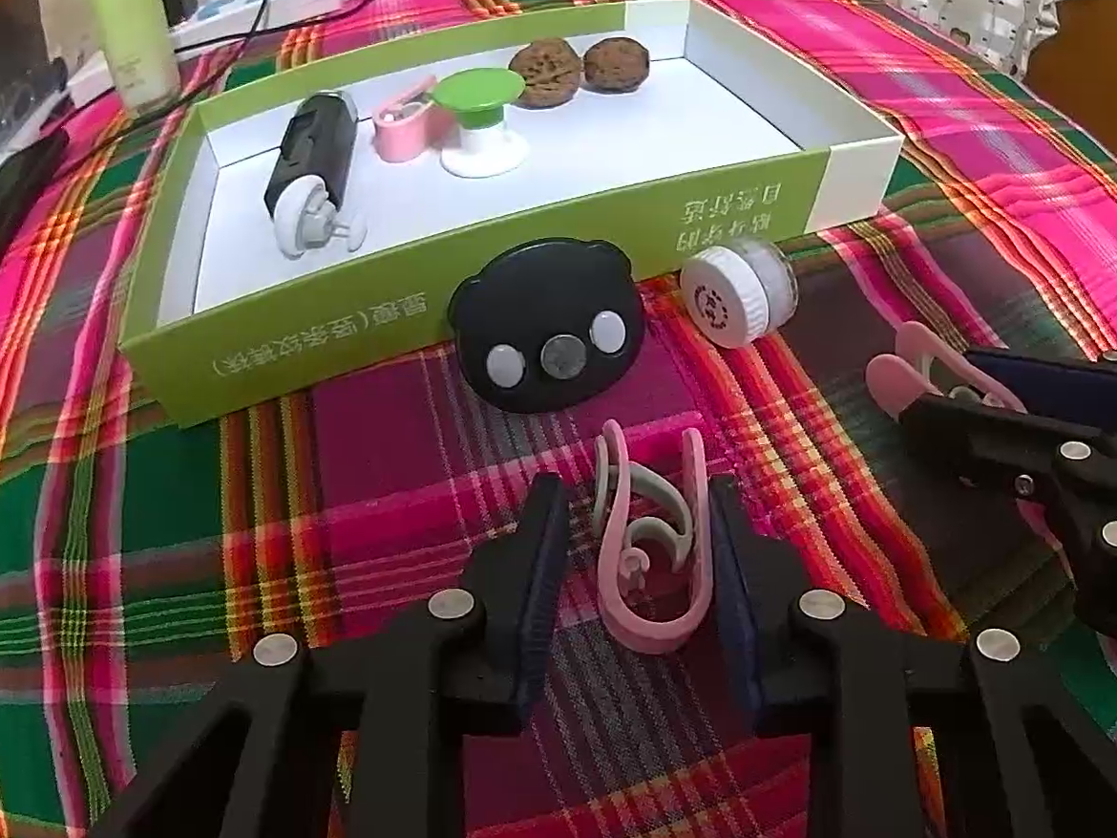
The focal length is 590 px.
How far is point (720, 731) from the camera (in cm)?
9.6
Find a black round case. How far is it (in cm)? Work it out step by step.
Pixel: (551, 323)
Edge pixels: (457, 352), (641, 298)
Span in the image = √((641 - 457)² + (352 - 298)²) = 192 px
True span ≈ 4.6 cm
Depth = focal length · true span / span in the image = 590 · 4.6 / 192 = 14.1 cm
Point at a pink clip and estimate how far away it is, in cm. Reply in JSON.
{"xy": [649, 553], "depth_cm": 11.9}
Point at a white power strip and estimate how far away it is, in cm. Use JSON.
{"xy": [282, 0], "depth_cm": 32.2}
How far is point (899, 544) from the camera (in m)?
0.12
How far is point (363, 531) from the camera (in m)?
0.12
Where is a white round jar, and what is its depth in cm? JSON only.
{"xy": [734, 294], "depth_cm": 14.1}
